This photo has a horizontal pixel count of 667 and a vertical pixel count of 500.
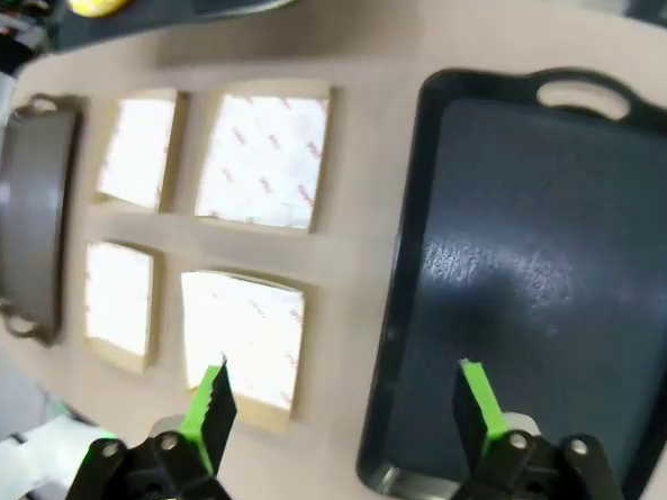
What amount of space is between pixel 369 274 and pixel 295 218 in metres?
0.09

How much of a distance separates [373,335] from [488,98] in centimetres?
23.4

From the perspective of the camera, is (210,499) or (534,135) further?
(534,135)

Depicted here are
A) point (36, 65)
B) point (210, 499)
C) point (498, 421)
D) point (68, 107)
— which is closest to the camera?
point (210, 499)

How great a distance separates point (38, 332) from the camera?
0.54 m

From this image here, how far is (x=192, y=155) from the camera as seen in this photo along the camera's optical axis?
1.412 feet

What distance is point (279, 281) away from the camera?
39.4 cm

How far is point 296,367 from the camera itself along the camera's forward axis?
0.39m

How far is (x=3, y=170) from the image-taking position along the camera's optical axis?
600mm

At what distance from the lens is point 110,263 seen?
18.21 inches

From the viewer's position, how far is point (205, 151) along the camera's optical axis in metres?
0.42

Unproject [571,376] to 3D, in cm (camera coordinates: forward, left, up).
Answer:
(30.0, -20.7, -10.9)

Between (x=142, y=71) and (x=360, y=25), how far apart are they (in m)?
0.30

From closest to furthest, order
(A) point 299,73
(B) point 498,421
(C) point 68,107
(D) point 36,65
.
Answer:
(B) point 498,421 < (A) point 299,73 < (C) point 68,107 < (D) point 36,65

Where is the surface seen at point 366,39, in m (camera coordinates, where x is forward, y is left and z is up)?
(0.358, -0.031, 0.203)

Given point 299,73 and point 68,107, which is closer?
point 299,73

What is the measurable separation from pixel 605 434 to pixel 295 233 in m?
0.35

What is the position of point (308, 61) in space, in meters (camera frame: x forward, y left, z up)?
(0.379, 0.025, 0.189)

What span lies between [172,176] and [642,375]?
524 mm

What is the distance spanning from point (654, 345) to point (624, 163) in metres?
0.16

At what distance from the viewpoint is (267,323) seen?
15.50 inches

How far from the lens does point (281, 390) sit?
394 millimetres

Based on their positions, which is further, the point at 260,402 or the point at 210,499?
the point at 260,402
